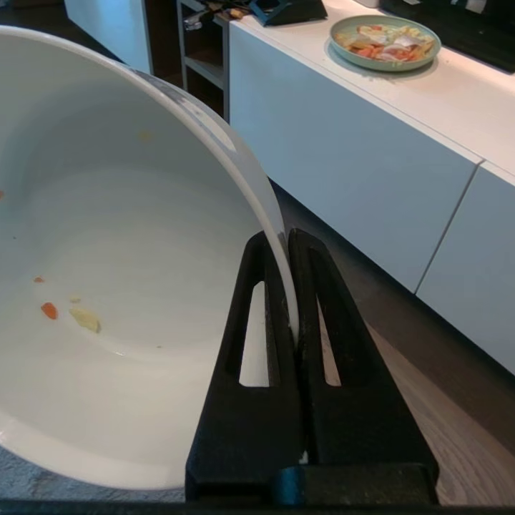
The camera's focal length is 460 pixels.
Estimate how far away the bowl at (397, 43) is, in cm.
80.7
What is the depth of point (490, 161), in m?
0.625
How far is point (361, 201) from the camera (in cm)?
83.9
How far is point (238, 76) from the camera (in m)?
0.971
